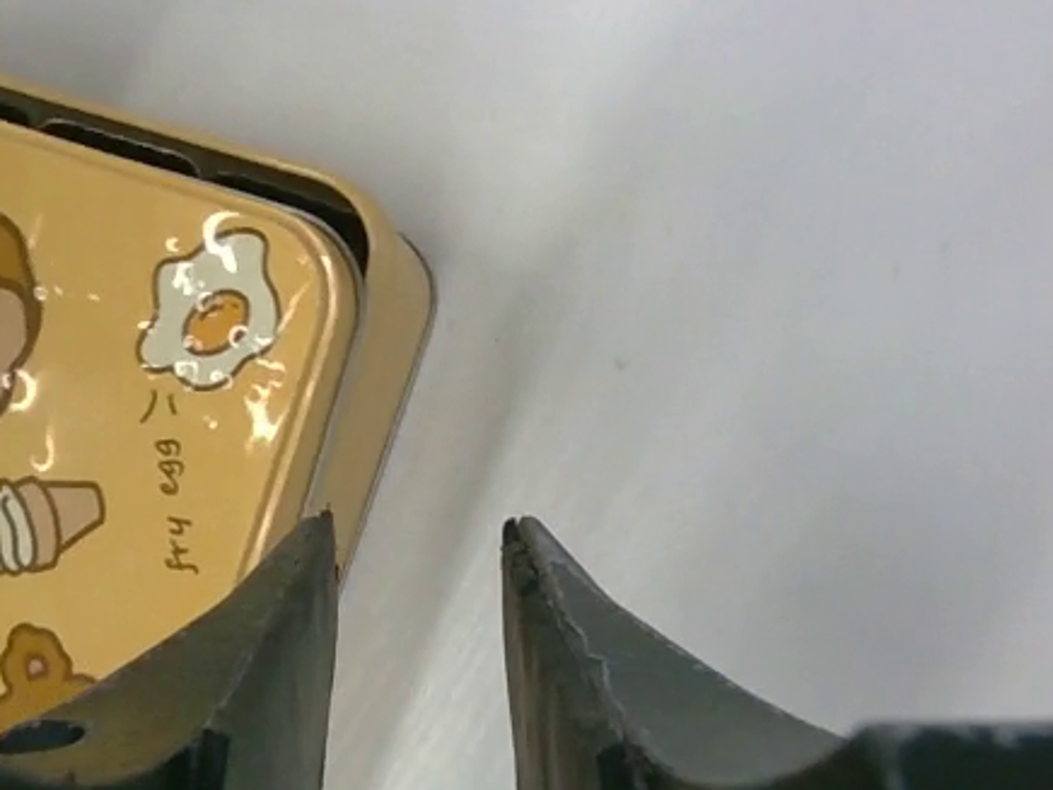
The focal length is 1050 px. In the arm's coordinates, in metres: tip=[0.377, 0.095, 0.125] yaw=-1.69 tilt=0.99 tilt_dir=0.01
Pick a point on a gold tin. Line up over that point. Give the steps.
Gold tin: pixel (8, 337)
Going straight down, the gripper lands at: (508, 527)
Gap right in the picture: about -0.100 m
Gap up in the picture: about 0.041 m
Picture right, in the arm's axes = (cos(yaw), sin(yaw)) = (cos(-1.69), sin(-1.69)) = (-0.119, -0.993)
Picture up, in the arm's axes = (-sin(yaw), cos(yaw)) = (0.993, -0.119)
Move = gap right * picture right + gap up * picture up = -0.100 * (-0.119, -0.993) + 0.041 * (0.993, -0.119) = (0.053, 0.094) m
New position = tip + move = (0.377, 0.095) + (0.053, 0.094) = (0.430, 0.189) m
Distance to move = sqrt(0.053^2 + 0.094^2) = 0.108 m
Lined up before moving (within 0.02 m)? 0.108 >= 0.02, so no
